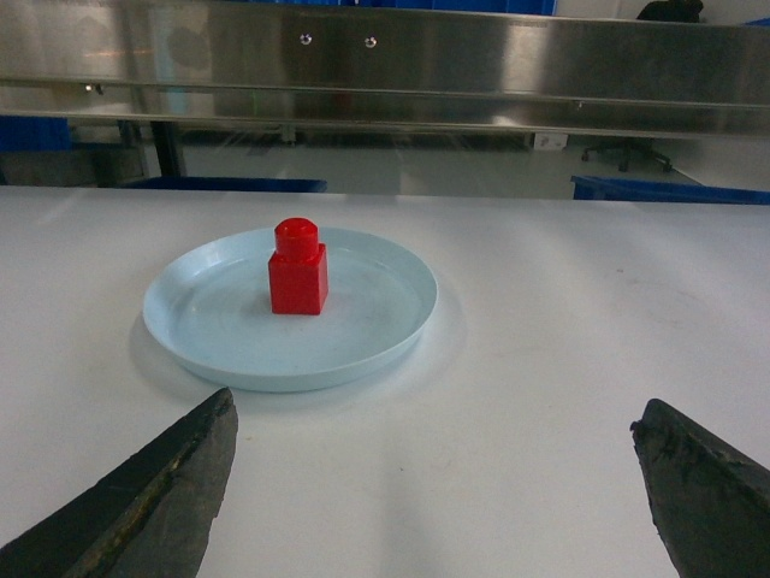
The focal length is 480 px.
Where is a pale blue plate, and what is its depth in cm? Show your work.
Location: (218, 336)
Edge pixels: (142, 315), (437, 305)
Apparent size = √((437 − 142)² + (315 − 305)²) = 295 px
Physical size ≈ 18.1 cm
Distance from the camera = focal length × physical size / apparent size = 480 × 18.1 / 295 = 29.5 cm
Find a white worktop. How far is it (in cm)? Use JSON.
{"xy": [542, 397], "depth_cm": 28.1}
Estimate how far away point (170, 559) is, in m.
0.08
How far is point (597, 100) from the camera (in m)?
0.46
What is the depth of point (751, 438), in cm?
25.3
